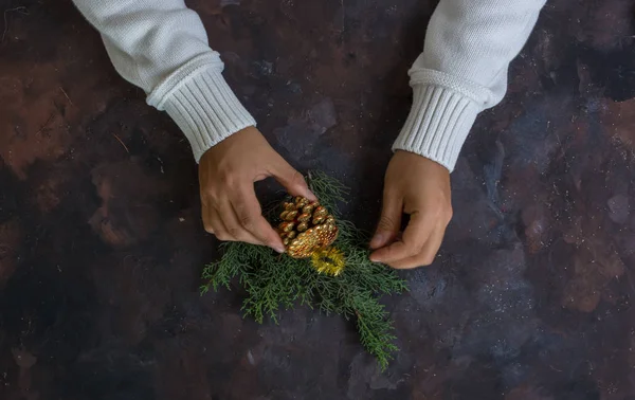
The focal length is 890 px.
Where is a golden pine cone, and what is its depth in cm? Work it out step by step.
Pixel: (306, 228)
Edge pixels: (290, 202), (319, 250)
Size in the image = √((319 - 290)² + (250 - 202)²) = 56 px
Actual size ≈ 6.1 cm
Distance = focal length × actual size / size in the image = 890 × 6.1 / 56 = 96.9 cm
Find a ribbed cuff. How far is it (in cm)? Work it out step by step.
Pixel: (204, 108)
Edge pixels: (174, 87), (236, 131)
Size in the image = √((236 - 174)² + (131 - 87)²) = 76 px
Actual size ≈ 8.6 cm
Distance = focal length × actual size / size in the image = 890 × 8.6 / 76 = 100.7 cm
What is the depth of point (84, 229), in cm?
108.3
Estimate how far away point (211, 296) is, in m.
1.08
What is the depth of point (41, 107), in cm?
109.2
